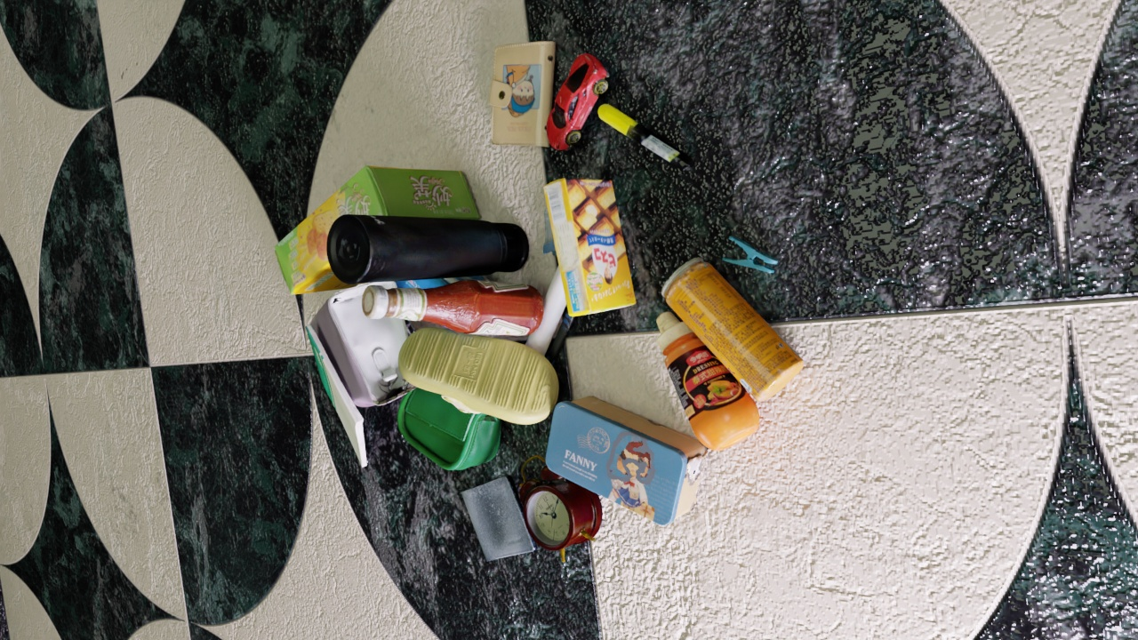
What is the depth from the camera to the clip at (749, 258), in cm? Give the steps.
Edges: (722, 257), (771, 273)
True size across the line of sight: about 5.0 cm
Size in pixels = sqrt((771 - 722)^2 + (273 - 257)^2) = 52 px
Focal length: about 820 px
Depth = focal length * true size / size in pixels = 820 * 5.0 / 52 = 78.8 cm
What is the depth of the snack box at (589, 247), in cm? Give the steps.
Edges: (574, 179), (602, 312)
True size across the line of sight: about 14.3 cm
Size in pixels = sqrt((602 - 574)^2 + (312 - 179)^2) = 136 px
Depth = focal length * true size / size in pixels = 820 * 14.3 / 136 = 86.2 cm
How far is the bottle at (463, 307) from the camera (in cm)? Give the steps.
Edges: (363, 295), (542, 314)
True size across the line of sight: about 19.5 cm
Size in pixels = sqrt((542 - 363)^2 + (314 - 295)^2) = 180 px
Depth = focal length * true size / size in pixels = 820 * 19.5 / 180 = 88.8 cm
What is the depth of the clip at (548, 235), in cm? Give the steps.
Edges: (544, 208), (544, 254)
True size across the line of sight: about 5.1 cm
Size in pixels = 254 - 208 = 46 px
Depth = focal length * true size / size in pixels = 820 * 5.1 / 46 = 90.9 cm
